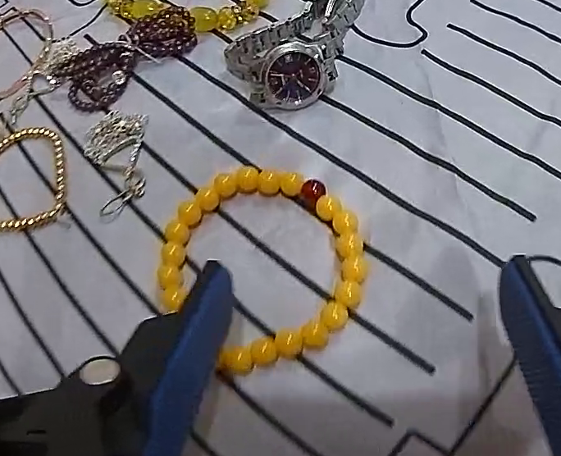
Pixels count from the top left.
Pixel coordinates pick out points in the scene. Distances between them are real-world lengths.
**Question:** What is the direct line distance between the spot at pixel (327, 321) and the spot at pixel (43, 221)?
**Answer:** approx. 11.0 cm

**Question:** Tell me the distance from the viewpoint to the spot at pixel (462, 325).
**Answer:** approx. 13.3 cm

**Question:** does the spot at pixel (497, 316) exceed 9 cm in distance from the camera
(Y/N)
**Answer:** Y

